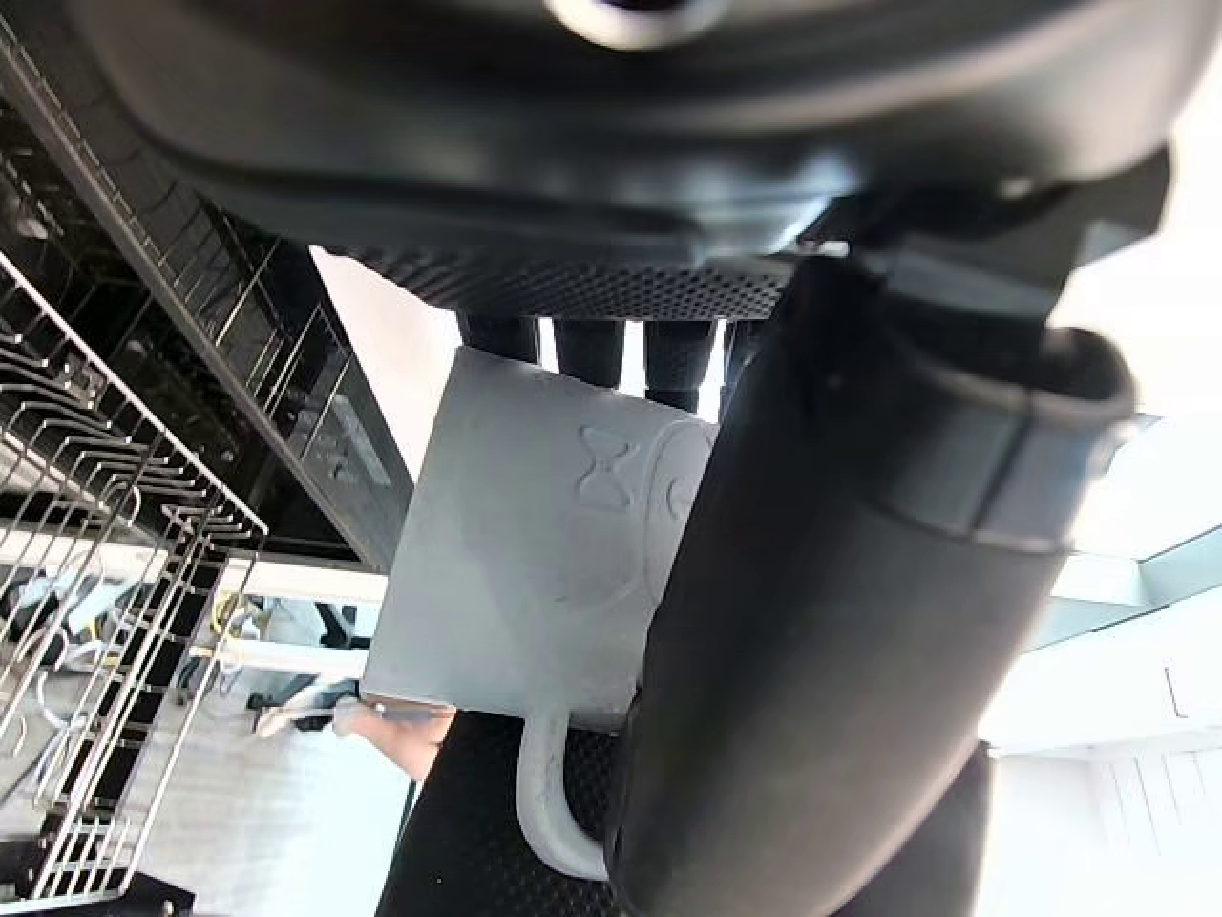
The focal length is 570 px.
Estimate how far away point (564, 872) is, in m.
0.097
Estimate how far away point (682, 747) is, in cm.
6.3
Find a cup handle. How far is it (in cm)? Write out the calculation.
Location: (554, 831)
Edge pixels: (529, 714), (571, 875)
Size in the image = √((571 - 529)² + (875 - 714)²) = 166 px
Actual size ≈ 2.7 cm
Depth = focal length × actual size / size in the image = 570 × 2.7 / 166 = 9.3 cm
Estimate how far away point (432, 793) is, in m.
0.100
